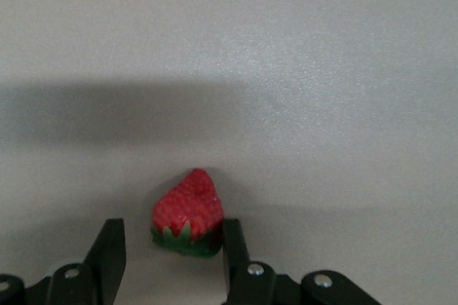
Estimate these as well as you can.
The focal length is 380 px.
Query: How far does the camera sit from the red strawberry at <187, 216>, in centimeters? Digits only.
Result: 14.5
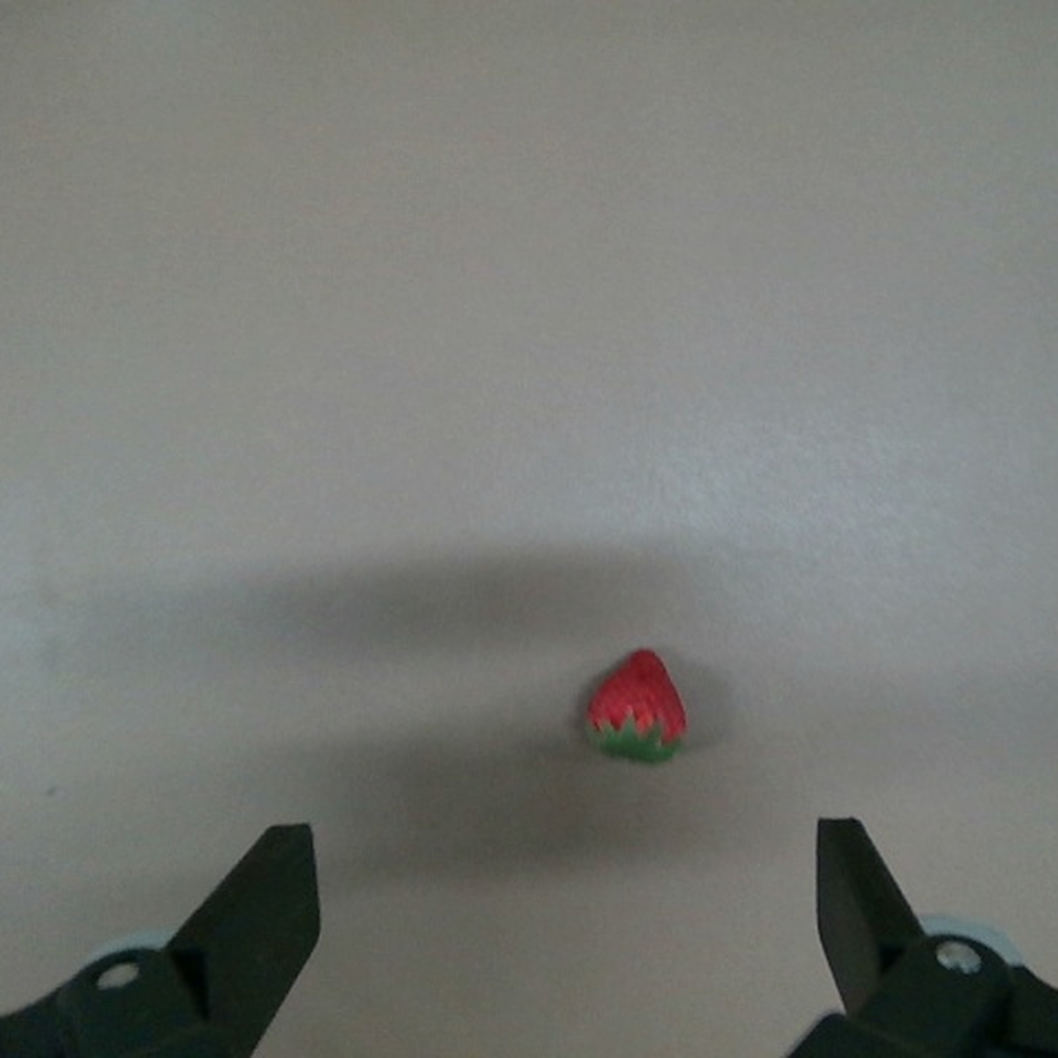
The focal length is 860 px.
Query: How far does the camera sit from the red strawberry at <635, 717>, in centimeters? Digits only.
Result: 28.6
